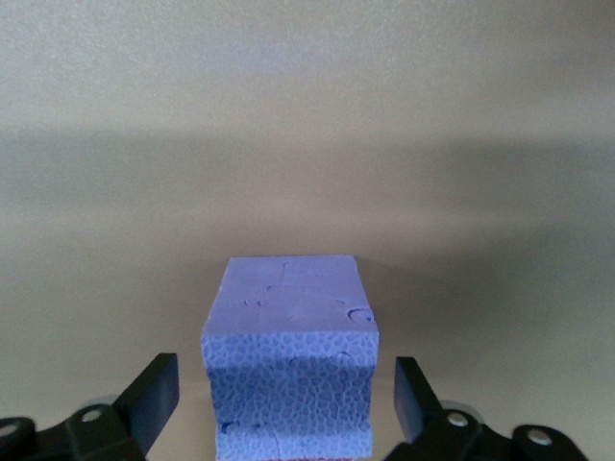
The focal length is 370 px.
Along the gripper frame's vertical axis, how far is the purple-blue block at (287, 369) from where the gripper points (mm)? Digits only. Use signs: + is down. -22
